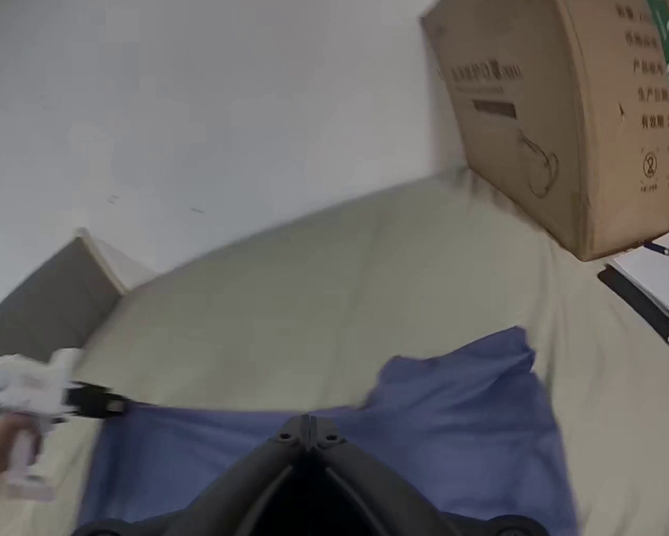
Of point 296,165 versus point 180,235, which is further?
point 180,235

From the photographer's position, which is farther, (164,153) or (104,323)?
(104,323)

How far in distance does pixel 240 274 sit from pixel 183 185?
45.7cm

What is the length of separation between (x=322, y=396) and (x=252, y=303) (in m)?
0.330

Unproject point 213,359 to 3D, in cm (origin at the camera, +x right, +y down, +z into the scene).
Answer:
(-21.9, 16.5, 49.5)

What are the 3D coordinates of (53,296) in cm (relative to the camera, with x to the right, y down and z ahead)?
(-107.1, 8.2, 79.0)

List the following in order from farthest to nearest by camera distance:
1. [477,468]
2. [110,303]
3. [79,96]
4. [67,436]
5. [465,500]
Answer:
[110,303], [79,96], [67,436], [477,468], [465,500]

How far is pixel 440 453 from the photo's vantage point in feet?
0.743

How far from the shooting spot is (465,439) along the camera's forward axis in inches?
9.06

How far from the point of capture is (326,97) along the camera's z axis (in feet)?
2.665

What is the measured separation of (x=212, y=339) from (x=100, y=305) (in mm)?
878

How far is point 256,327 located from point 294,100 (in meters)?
0.686

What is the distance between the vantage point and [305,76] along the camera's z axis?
2.559ft

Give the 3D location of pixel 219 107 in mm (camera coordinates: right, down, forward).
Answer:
(-355, -524, 823)

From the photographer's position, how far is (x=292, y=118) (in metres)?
0.847

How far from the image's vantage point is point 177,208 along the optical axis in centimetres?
99.7

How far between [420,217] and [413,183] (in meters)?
0.273

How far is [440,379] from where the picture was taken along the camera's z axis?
0.289 meters

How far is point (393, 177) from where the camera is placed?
928mm

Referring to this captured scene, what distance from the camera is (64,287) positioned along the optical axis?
853 mm

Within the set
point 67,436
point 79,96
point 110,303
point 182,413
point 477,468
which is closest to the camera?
point 477,468

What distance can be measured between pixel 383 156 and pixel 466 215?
1.275 ft

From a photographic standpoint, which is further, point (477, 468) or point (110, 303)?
point (110, 303)
